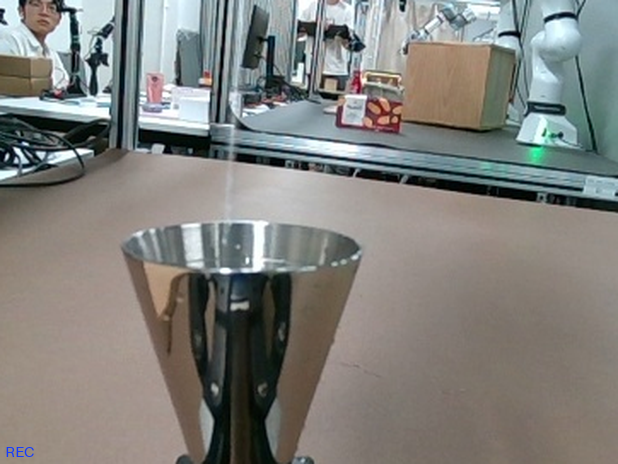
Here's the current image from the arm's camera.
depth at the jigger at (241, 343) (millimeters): 108
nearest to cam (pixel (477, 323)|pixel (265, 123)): pixel (477, 323)
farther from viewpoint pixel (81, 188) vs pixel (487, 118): pixel (487, 118)
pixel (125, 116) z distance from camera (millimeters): 1183
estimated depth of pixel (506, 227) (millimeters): 928
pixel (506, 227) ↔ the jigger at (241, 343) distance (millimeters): 868
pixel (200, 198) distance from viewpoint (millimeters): 883
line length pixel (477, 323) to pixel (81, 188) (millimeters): 561
